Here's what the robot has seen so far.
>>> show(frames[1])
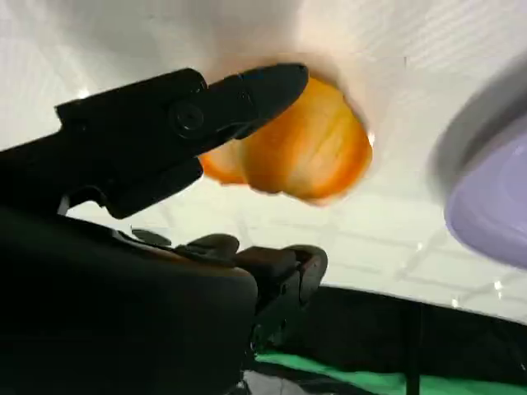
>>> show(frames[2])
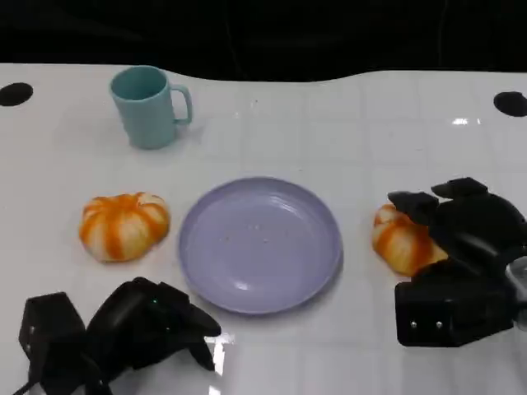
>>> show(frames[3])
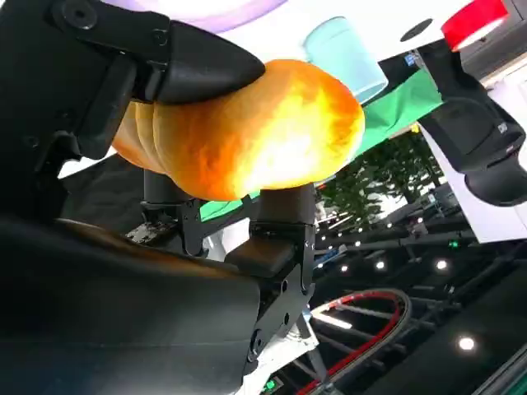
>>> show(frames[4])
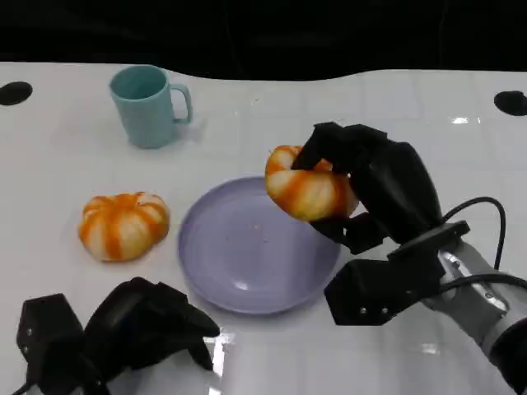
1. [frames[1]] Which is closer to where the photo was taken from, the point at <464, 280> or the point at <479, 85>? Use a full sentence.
Comparing how far the point at <464, 280> and the point at <479, 85> are from the camera, the nearer is the point at <479, 85>.
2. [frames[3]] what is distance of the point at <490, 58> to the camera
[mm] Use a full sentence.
The distance from the camera to the point at <490, 58> is 1610 millimetres.
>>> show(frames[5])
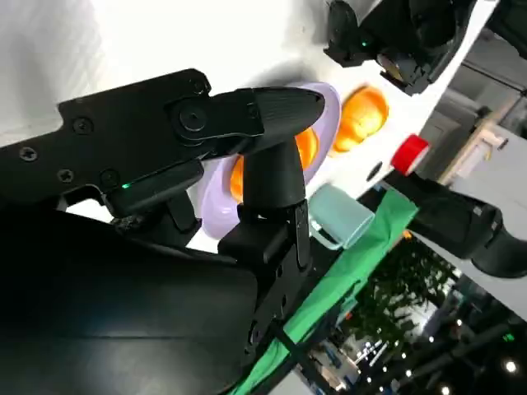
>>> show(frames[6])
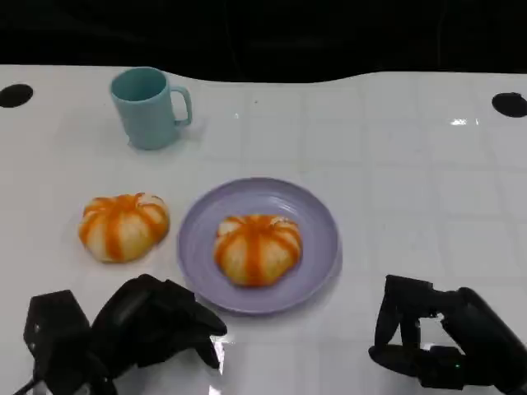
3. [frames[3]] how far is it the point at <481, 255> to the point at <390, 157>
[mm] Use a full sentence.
Between the point at <481, 255> and the point at <390, 157>, the distance is 2258 millimetres.
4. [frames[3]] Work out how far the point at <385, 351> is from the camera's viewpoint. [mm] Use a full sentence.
The camera is separated from the point at <385, 351> by 3822 millimetres.
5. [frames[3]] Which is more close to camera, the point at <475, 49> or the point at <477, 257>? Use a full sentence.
The point at <475, 49> and the point at <477, 257> differ in depth, and the closer of them is the point at <475, 49>.
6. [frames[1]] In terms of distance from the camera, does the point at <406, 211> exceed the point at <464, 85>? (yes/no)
Yes.
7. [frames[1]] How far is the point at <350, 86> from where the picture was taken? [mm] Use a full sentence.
Along the camera's viewing axis, the point at <350, 86> is 144 millimetres out.
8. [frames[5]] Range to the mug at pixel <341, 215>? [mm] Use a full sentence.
From where the picture was taken, the mug at pixel <341, 215> is about 534 millimetres away.
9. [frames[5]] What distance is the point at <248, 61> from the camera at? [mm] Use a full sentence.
The photo places the point at <248, 61> at a depth of 246 millimetres.
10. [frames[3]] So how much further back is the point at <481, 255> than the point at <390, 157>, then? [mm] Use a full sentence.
The distance from the camera to the point at <481, 255> exceeds that to the point at <390, 157> by 832 millimetres.
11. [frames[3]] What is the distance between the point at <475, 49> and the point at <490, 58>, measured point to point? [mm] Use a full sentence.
The real-world distance between the point at <475, 49> and the point at <490, 58> is approximately 89 millimetres.
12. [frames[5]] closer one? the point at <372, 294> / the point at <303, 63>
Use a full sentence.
Comparing how far the point at <372, 294> and the point at <303, 63> are from the camera, the nearer is the point at <303, 63>.
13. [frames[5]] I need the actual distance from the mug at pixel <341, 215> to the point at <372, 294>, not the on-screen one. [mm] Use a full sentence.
The distance from the mug at pixel <341, 215> to the point at <372, 294> is 3573 millimetres.
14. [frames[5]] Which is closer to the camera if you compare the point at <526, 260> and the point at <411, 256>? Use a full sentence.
Comparing how far the point at <526, 260> and the point at <411, 256> are from the camera, the nearer is the point at <526, 260>.
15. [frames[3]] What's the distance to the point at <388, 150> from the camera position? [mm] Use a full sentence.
The photo places the point at <388, 150> at a depth of 3746 millimetres.
